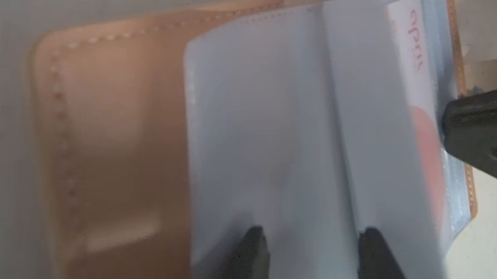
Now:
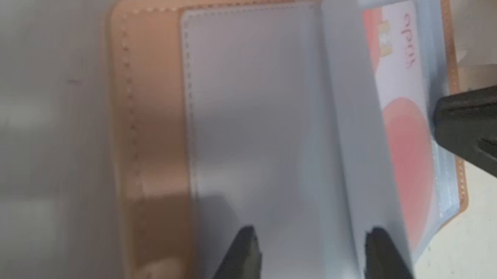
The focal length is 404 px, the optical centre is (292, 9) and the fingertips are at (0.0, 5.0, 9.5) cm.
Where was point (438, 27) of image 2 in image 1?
[444, 23]
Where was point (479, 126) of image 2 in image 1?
[496, 133]
